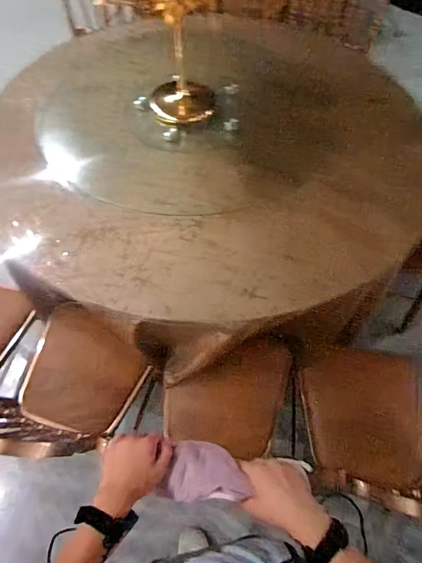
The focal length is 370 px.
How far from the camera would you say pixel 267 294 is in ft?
3.182

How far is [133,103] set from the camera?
1.320 metres

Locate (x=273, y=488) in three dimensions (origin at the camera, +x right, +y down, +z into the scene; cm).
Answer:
(9.1, 30.1, 54.5)

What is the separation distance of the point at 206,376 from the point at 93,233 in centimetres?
53.4

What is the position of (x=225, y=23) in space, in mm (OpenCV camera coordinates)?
(44, -803, 1166)

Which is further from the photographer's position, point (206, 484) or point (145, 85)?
point (145, 85)

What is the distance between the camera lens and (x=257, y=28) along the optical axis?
115.0 cm

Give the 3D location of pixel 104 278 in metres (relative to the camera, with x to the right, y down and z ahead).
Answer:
(-0.271, -0.007, 0.955)

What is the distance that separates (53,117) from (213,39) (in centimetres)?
62.2

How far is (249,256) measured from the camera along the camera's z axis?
994mm

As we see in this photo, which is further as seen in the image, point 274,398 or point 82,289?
point 274,398

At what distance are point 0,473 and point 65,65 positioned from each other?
141.7 centimetres

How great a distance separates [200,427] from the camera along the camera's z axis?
111.2cm

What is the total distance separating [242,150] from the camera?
1.214m

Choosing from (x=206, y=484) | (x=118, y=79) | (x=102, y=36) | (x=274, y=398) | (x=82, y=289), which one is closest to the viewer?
(x=206, y=484)

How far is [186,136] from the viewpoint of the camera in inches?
50.95

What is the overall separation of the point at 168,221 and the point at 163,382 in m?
0.489

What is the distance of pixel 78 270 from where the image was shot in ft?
3.188

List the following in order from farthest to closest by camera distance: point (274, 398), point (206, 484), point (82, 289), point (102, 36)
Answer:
point (102, 36) → point (274, 398) → point (82, 289) → point (206, 484)

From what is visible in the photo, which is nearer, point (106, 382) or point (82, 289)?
point (82, 289)

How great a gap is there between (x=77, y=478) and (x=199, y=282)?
50.3cm

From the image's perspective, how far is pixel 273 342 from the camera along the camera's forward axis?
3.750ft

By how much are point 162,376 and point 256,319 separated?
1.313ft
